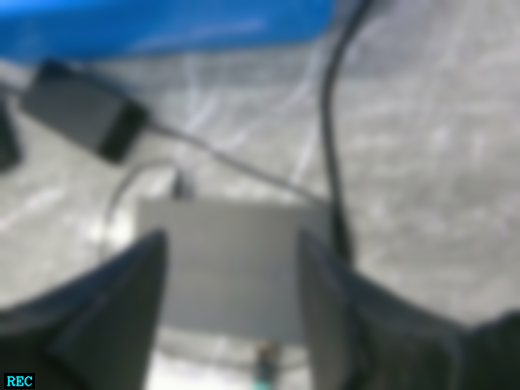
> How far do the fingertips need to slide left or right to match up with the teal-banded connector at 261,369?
Right by 0.017 m.
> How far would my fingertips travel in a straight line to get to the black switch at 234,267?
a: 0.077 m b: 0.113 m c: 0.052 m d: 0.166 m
d: 0.166 m
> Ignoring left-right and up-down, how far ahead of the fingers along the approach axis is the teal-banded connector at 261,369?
0.012 m.
